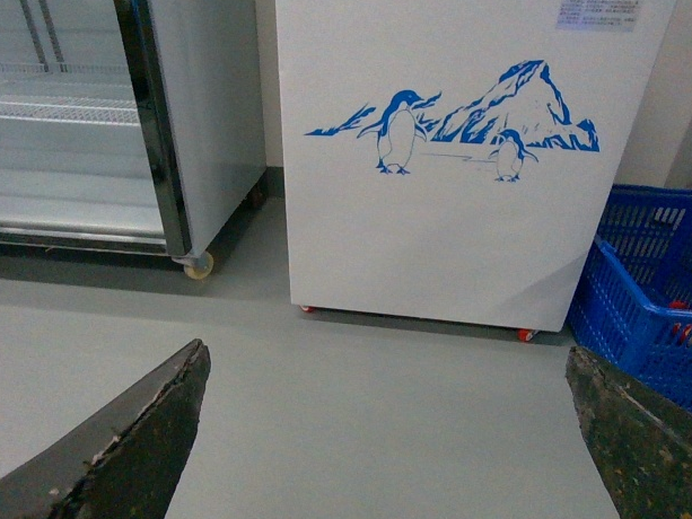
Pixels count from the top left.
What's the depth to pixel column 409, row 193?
726 mm.
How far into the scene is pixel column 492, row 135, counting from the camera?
659 mm.
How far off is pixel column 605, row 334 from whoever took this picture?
762 mm.
